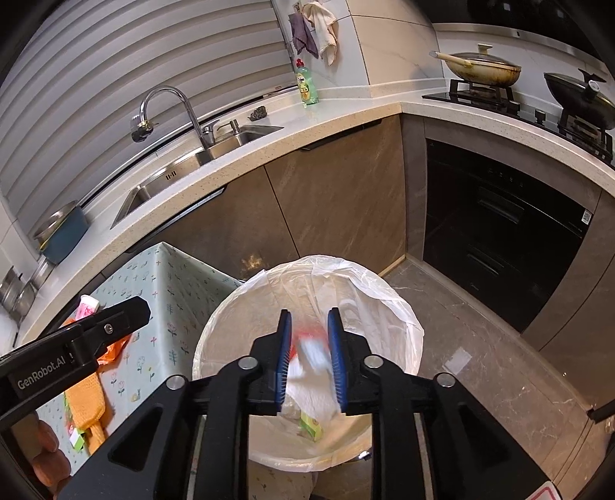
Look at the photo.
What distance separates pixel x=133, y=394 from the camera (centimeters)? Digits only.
19.9

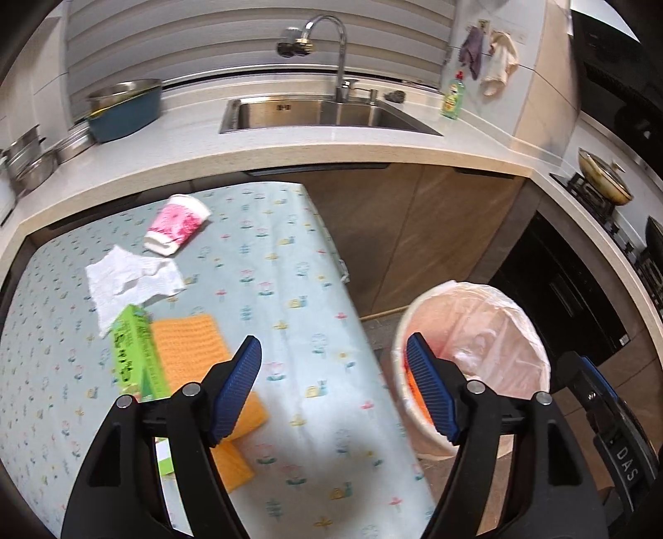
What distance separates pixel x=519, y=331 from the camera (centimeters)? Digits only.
30.2

